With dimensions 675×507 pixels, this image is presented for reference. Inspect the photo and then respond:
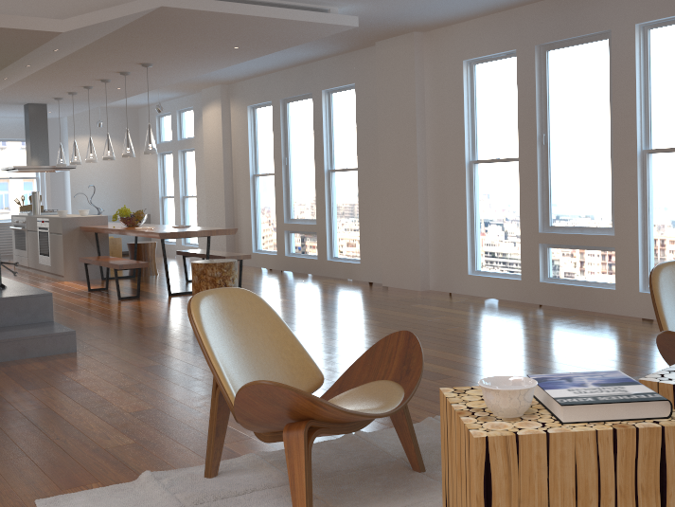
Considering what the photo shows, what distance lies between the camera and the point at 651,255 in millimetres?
6586

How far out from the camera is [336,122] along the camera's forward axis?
10421 mm

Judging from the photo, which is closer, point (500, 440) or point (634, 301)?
point (500, 440)

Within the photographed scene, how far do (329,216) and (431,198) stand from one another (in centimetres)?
211

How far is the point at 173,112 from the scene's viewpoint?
14.5 m

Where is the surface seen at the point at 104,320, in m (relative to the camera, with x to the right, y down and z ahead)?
(-2.05, 0.59, 7.54)

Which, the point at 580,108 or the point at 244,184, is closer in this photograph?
the point at 580,108

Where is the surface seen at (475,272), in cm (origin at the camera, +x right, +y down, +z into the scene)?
(138, 19, 835)

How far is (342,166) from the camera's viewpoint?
10374 millimetres

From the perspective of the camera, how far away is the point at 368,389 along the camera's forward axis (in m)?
3.09

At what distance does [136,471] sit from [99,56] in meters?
6.20

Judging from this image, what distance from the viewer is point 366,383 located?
10.4ft

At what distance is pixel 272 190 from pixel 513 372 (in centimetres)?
742

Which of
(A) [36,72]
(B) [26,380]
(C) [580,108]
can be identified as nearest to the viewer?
(B) [26,380]

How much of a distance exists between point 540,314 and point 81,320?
4.01m

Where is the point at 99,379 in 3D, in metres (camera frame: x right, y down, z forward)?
(-1.43, 0.75, 5.16)

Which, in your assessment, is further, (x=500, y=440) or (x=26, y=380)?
(x=26, y=380)

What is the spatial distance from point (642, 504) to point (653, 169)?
197 inches

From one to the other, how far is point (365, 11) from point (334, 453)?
16.6ft

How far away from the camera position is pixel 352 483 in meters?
3.17

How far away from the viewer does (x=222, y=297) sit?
3237mm

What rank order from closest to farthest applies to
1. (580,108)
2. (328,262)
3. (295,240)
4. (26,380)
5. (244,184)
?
(26,380), (580,108), (328,262), (295,240), (244,184)

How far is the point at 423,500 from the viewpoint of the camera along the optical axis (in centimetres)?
294
